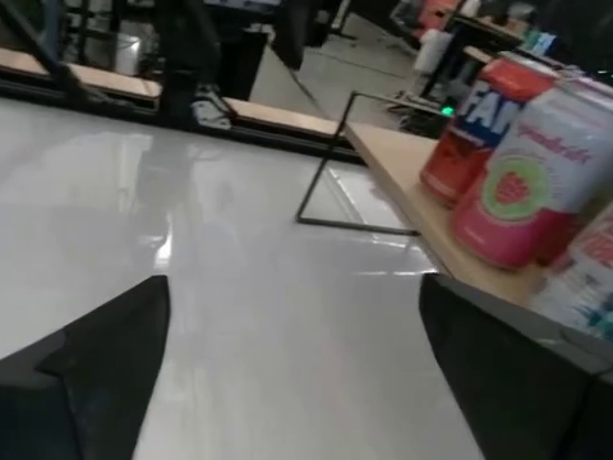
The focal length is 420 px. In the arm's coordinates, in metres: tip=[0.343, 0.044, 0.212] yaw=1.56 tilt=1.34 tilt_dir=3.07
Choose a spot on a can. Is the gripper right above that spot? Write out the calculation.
Can: pixel (515, 78)
Spot straight below the gripper: below the image
Error right in the image ~ 0.168 m
Error up in the image ~ 0.233 m
Image right, in the arm's axes = (cos(yaw), sin(yaw)) = (cos(1.56), sin(1.56)) = (0.011, 1.000)
Image up, in the arm's axes = (-sin(yaw), cos(yaw)) = (-1.000, 0.011)
Move = error right * image right + error up * image up = 0.168 * (0.011, 1.000) + 0.233 * (-1.000, 0.011) = (-0.231, 0.171) m
Target = tip + move = (0.343, 0.044) + (-0.231, 0.171) = (0.112, 0.215) m
Distance to move = sqrt((-0.231)**2 + 0.171**2) = 0.287 m
Lined up (within 0.02 m)? 0.287 >= 0.02, so no
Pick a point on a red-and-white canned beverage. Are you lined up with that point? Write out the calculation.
Red-and-white canned beverage: pixel (560, 153)
Spot straight below the gripper: below the image
Error right in the image ~ 0.172 m
Error up in the image ~ 0.156 m
Image right, in the arm's axes = (cos(yaw), sin(yaw)) = (cos(1.56), sin(1.56)) = (0.011, 1.000)
Image up, in the arm's axes = (-sin(yaw), cos(yaw)) = (-1.000, 0.011)
Move = error right * image right + error up * image up = 0.172 * (0.011, 1.000) + 0.156 * (-1.000, 0.011) = (-0.154, 0.174) m
Target = tip + move = (0.343, 0.044) + (-0.154, 0.174) = (0.189, 0.218) m
Distance to move = sqrt((-0.154)**2 + 0.174**2) = 0.232 m
Lined up (within 0.02 m)? 0.232 >= 0.02, so no
